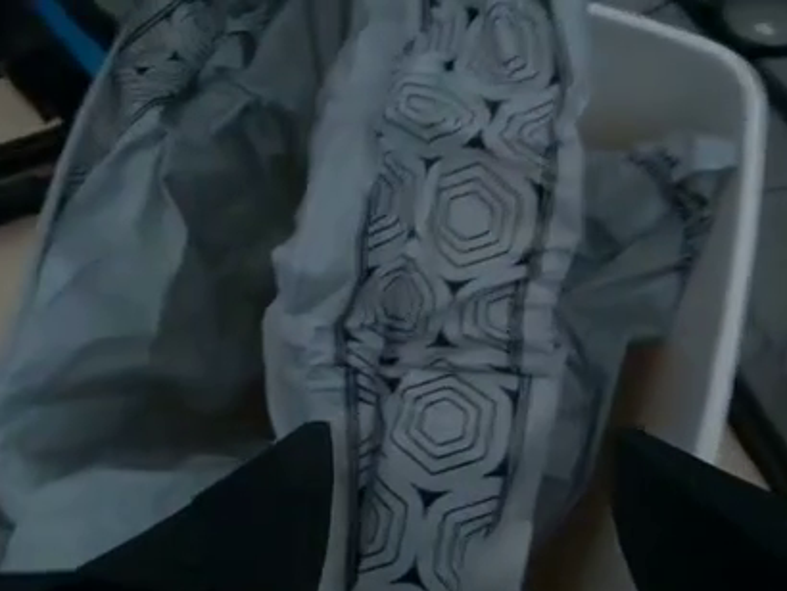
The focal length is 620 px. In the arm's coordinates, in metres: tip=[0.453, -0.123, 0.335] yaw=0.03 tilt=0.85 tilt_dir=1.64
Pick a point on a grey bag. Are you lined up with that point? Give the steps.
Grey bag: at (448, 365)
Where the gripper would land if lowered vertically: (463, 465)
Offset right in the picture ≈ -0.002 m
Offset up in the picture ≈ 0.019 m
Picture right, in the arm's axes = (cos(yaw), sin(yaw)) = (cos(0.03), sin(0.03)) = (1.000, 0.030)
Picture up, in the arm's axes = (-sin(yaw), cos(yaw)) = (-0.030, 1.000)
Move = offset right × picture right + offset up × picture up = -0.002 × (1.000, 0.030) + 0.019 × (-0.030, 1.000) = (-0.003, 0.019) m
Goal = tip + move = (0.453, -0.123) + (-0.003, 0.019) = (0.450, -0.104) m
Distance to move = √((-0.003)² + 0.019²) = 0.019 m
Lined up (within 0.02 m)? 0.019 < 0.02, so yes
